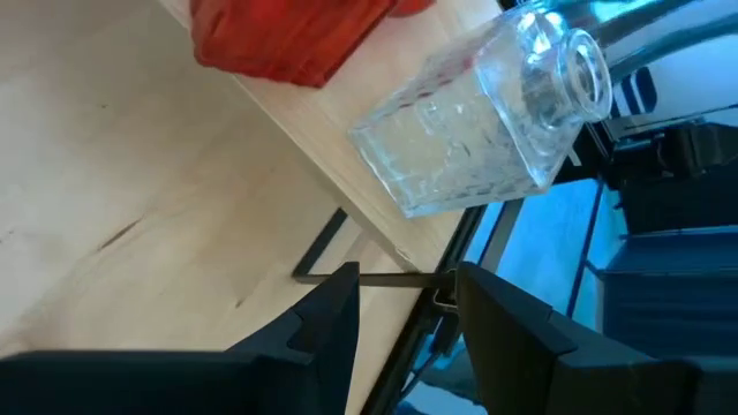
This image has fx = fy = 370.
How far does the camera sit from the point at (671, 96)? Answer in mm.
About 2647 millimetres.
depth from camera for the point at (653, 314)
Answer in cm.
Roughly 211 centimetres.
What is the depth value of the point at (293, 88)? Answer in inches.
The depth is 6 inches.
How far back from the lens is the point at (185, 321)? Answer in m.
Roughly 0.24 metres from the viewpoint.
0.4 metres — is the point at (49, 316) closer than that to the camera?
yes
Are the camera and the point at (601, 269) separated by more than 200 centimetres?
yes
